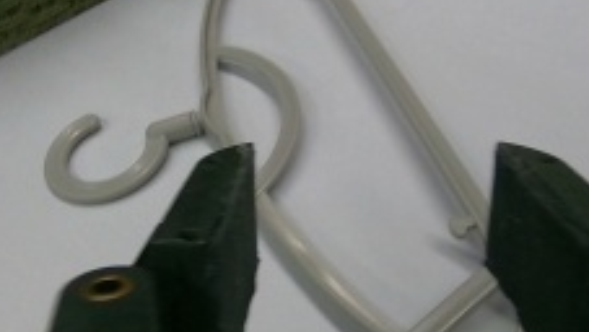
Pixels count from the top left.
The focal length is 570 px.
Is the camera more than 90 cm away from the point at 247,22? Reply YES or NO.
=> NO
Give me the depth of the point at 118,304. I need it in cm.
=> roughly 6.8 cm
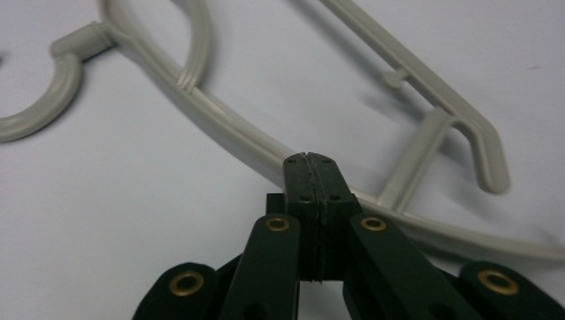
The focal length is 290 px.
Is the camera more than 6 cm away from the point at 197,224? Reply YES or NO.
=> YES
Give me the depth of the point at 259,22. I need it in cm.
=> roughly 16.0 cm
